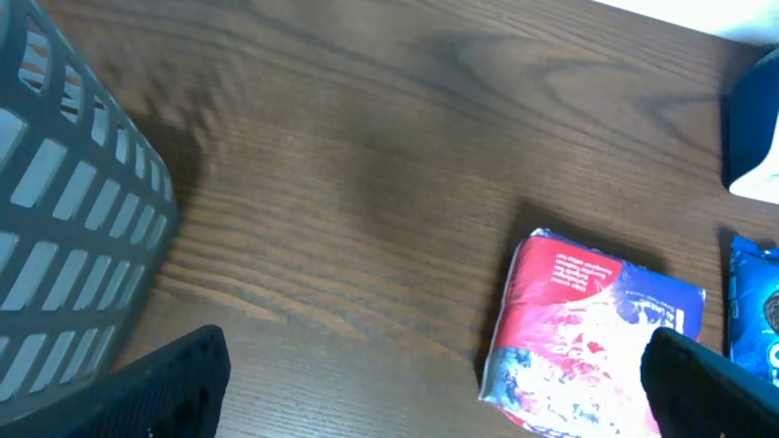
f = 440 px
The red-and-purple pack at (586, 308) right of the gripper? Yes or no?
Yes
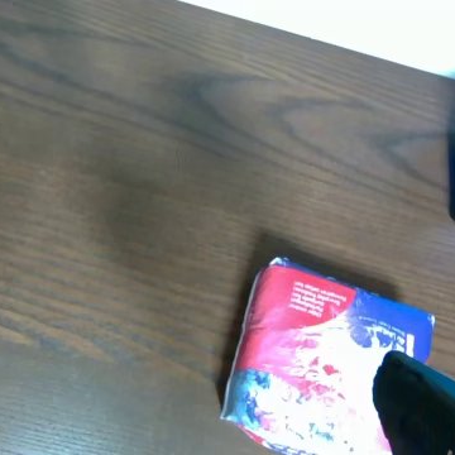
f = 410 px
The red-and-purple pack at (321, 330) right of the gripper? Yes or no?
Yes
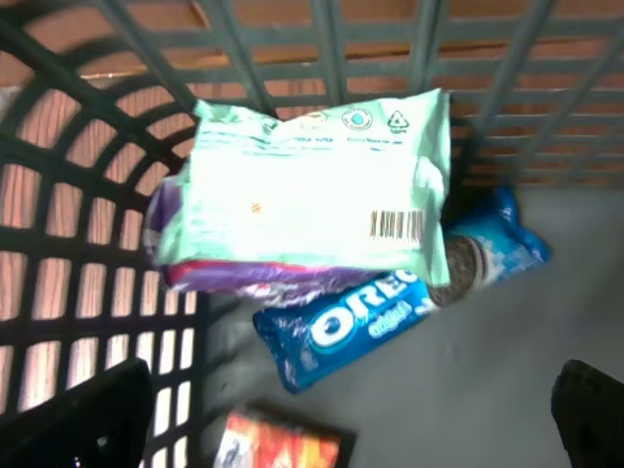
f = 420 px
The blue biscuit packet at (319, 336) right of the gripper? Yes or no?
No
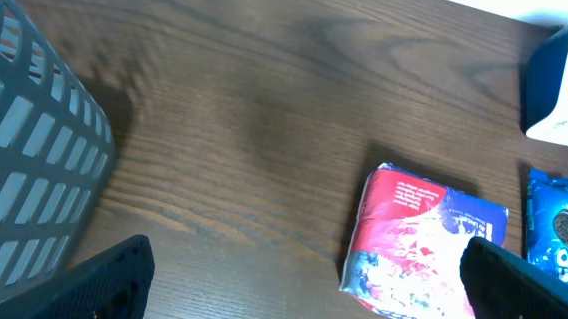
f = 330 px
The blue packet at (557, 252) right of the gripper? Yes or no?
Yes
